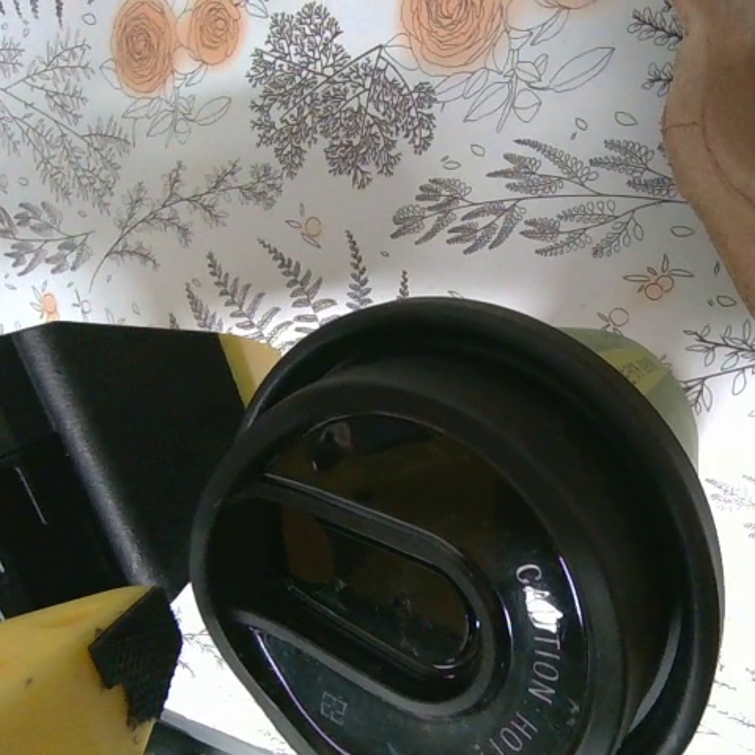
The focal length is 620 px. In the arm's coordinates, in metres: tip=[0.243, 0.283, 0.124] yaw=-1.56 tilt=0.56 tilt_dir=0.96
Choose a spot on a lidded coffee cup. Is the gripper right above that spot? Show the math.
Lidded coffee cup: pixel (452, 551)
Spot straight below the gripper: (477, 611)
Offset right in the picture ~ 0.000 m
Offset up in the picture ~ 0.013 m
Picture right, in the arm's axes = (cos(yaw), sin(yaw)) = (cos(-1.56), sin(-1.56)) = (0.011, -1.000)
Picture up, in the arm's axes = (-sin(yaw), cos(yaw)) = (1.000, 0.011)
Move = offset right * picture right + offset up * picture up = 0.000 * (0.011, -1.000) + 0.013 * (1.000, 0.011) = (0.013, 0.000) m
New position = tip + move = (0.243, 0.283) + (0.013, 0.000) = (0.256, 0.283) m
Length of the move = sqrt(0.013**2 + 0.000**2) = 0.013 m
Lined up (within 0.02 m)? 0.013 < 0.02, so yes
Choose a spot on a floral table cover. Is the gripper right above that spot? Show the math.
Floral table cover: pixel (436, 158)
Spot straight below the gripper: (477, 611)
Offset right in the picture ~ -0.067 m
Offset up in the picture ~ 0.095 m
Picture right, in the arm's axes = (cos(yaw), sin(yaw)) = (cos(-1.56), sin(-1.56)) = (0.011, -1.000)
Picture up, in the arm's axes = (-sin(yaw), cos(yaw)) = (1.000, 0.011)
Move = offset right * picture right + offset up * picture up = -0.067 * (0.011, -1.000) + 0.095 * (1.000, 0.011) = (0.094, 0.068) m
New position = tip + move = (0.243, 0.283) + (0.094, 0.068) = (0.337, 0.351) m
Length of the move = sqrt(0.094**2 + 0.068**2) = 0.116 m
Lined up (within 0.02 m)? 0.116 >= 0.02, so no
